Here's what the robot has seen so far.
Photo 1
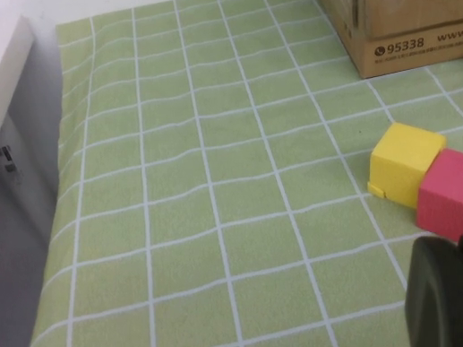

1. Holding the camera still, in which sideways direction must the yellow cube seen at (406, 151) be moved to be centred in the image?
left
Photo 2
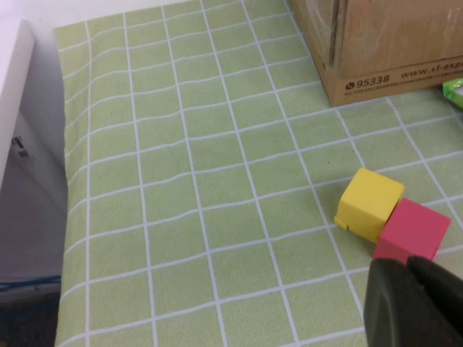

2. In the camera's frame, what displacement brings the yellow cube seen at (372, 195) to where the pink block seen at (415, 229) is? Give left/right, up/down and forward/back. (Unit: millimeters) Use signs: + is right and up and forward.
[23, -23, -20]
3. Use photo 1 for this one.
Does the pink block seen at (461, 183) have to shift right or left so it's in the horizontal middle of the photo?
left
